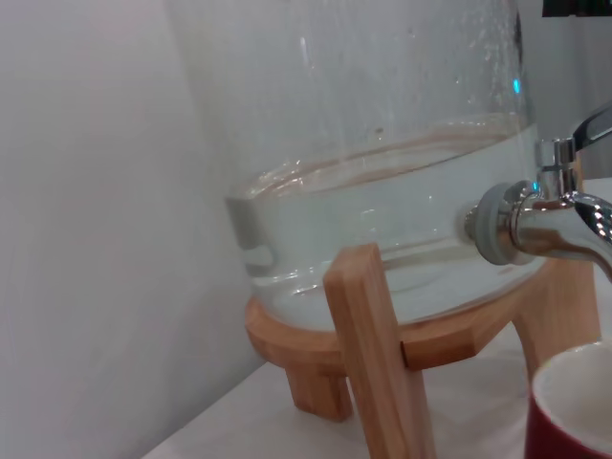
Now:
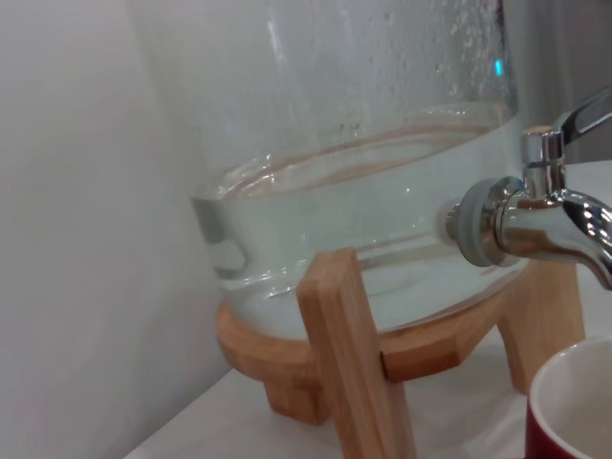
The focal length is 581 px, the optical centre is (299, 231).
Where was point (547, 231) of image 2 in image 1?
[560, 231]
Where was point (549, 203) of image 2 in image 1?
[562, 204]
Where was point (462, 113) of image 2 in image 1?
[482, 124]
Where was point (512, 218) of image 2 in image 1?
[526, 219]
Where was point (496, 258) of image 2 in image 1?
[512, 256]
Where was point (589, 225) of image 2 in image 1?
[600, 225]
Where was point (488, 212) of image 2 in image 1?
[504, 214]
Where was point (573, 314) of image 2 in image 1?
[589, 318]
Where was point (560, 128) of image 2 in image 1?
[572, 135]
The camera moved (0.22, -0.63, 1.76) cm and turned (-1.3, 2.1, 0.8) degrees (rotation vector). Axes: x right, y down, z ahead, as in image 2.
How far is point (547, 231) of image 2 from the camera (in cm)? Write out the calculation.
Same point in image 1: (560, 231)
Lens distortion: small
Corrected for the turn = (560, 231) rotated by (1.3, -2.1, -0.8) degrees = (535, 214)
Parallax in y = 214 - 231 = -17 px
Pixels from centre = 214 - 231 = -17 px
Depth = (focal length * move down - pixels from centre * move ahead) / parallax = (581 * (-0.63) - (-17) * 1.76) / (-17) = (-366.03 - (-29.92)) / (-17) = -336.11 / (-17) = 19.8 cm
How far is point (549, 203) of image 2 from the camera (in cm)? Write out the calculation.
Same point in image 1: (562, 204)
Lens distortion: small
Corrected for the turn = (562, 204) rotated by (1.3, -2.1, -0.8) degrees = (537, 188)
Parallax in y = 188 - 203 = -15 px
Pixels from centre = 188 - 231 = -43 px
Depth = (focal length * move down - pixels from centre * move ahead) / parallax = (581 * (-0.63) - (-43) * 1.76) / (-15) = (-366.03 - (-75.68)) / (-15) = -290.35 / (-15) = 19.4 cm
